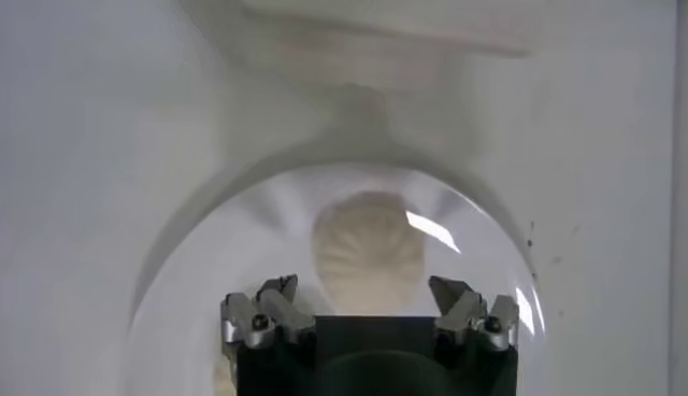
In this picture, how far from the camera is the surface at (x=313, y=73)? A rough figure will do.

roughly 27 cm

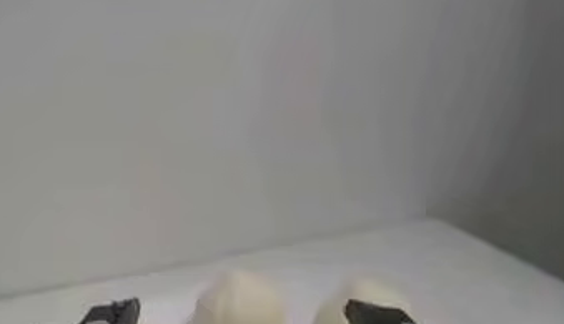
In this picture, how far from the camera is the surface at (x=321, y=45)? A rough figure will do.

roughly 64 cm

